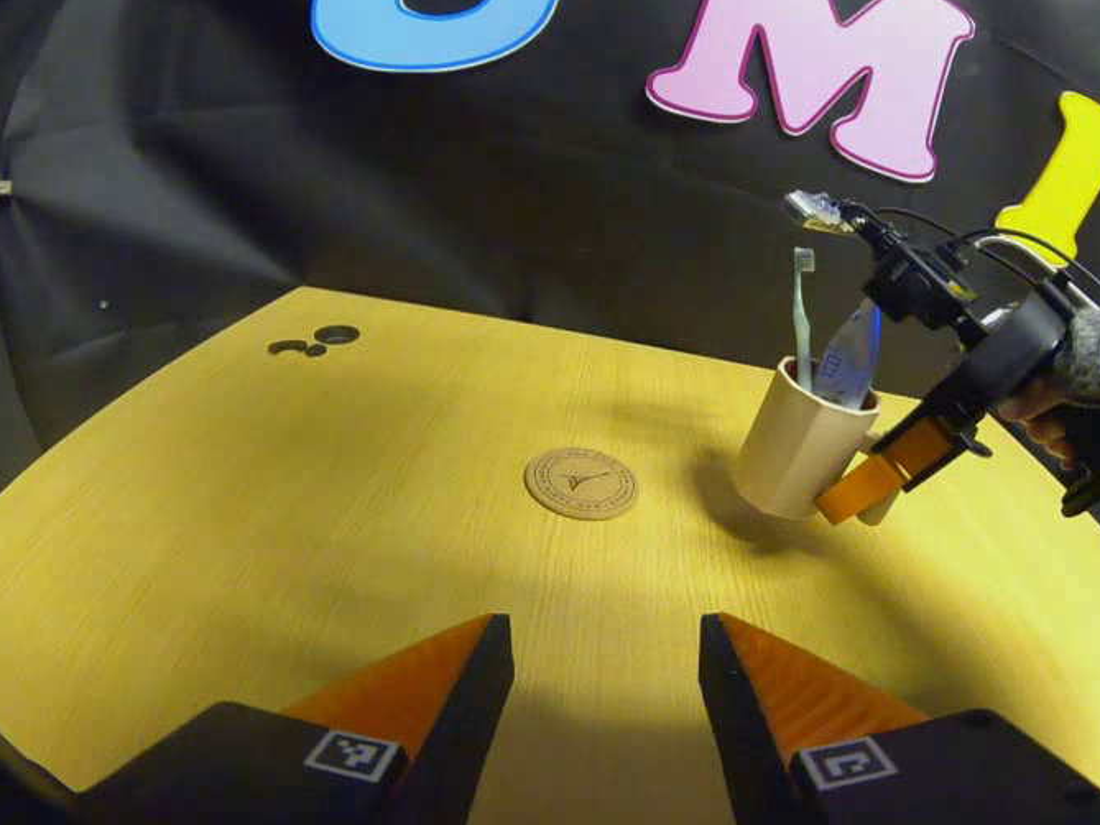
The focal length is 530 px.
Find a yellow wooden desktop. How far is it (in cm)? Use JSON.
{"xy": [255, 525], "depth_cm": 28.2}
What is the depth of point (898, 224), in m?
0.559
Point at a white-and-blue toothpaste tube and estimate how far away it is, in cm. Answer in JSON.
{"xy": [849, 357], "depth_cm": 33.1}
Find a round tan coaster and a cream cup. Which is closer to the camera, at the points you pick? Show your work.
Round tan coaster: pixel (582, 483), depth ≈ 41.0 cm
Cream cup: pixel (798, 442), depth ≈ 34.0 cm
Comparison: 34.0 < 41.0
Closer to the camera: cream cup
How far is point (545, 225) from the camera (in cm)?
59.6
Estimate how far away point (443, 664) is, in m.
0.111
